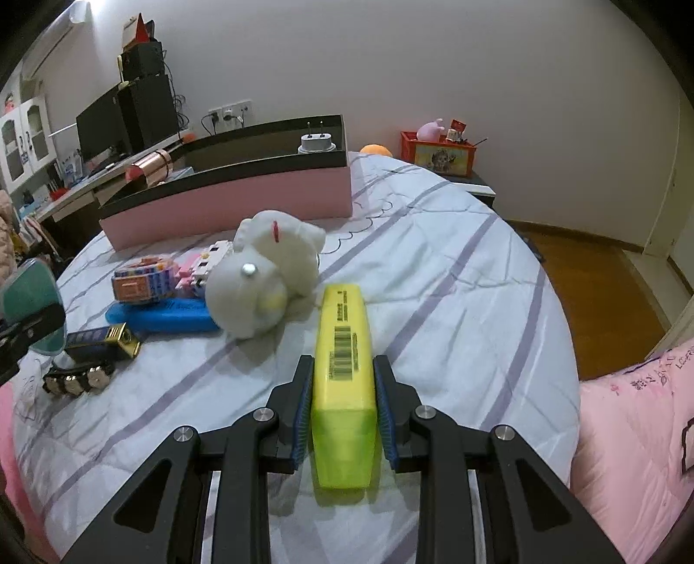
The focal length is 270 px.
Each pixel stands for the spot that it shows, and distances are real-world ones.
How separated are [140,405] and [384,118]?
4.448ft

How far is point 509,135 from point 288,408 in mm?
1592

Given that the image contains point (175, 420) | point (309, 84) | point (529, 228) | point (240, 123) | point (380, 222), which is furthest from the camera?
point (529, 228)

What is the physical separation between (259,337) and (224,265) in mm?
42

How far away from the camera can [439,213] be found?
21.0cm

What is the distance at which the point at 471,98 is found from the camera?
3.024 ft

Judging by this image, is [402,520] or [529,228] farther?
[529,228]

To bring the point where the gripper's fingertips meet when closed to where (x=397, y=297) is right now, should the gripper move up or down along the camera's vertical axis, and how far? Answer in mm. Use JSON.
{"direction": "up", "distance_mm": 36}

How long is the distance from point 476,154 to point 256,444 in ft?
5.02

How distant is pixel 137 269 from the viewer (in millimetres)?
133

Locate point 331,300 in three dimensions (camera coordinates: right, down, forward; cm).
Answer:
(-0.5, 0.1, 13.6)

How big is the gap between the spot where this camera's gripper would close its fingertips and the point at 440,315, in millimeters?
58

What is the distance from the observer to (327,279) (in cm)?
16.1

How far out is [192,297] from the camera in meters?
0.15

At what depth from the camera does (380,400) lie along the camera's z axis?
0.09 meters

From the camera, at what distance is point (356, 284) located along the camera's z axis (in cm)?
15.6

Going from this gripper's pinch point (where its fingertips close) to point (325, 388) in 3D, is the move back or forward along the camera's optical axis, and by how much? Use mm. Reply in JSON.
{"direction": "back", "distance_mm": 35}

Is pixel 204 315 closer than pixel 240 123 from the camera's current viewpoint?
Yes

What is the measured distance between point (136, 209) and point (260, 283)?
202 mm

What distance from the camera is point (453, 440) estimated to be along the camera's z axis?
2.42 inches

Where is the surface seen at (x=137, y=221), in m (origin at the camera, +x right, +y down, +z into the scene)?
(-0.206, -0.077, 0.204)

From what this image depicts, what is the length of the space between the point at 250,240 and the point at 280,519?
0.13 meters

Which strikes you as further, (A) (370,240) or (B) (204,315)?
(A) (370,240)

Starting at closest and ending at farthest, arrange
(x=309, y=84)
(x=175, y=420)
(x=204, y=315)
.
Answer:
(x=175, y=420)
(x=204, y=315)
(x=309, y=84)

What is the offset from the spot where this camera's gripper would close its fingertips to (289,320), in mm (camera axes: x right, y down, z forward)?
(-29, -24, 12)

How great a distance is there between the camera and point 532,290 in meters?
0.14

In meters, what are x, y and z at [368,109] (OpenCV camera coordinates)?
(0.128, -0.885, 1.031)
